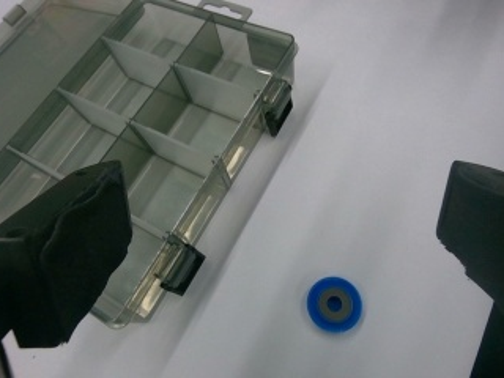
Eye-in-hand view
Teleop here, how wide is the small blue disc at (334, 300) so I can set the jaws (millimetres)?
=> 29 mm.
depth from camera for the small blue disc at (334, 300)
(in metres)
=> 0.188 m.
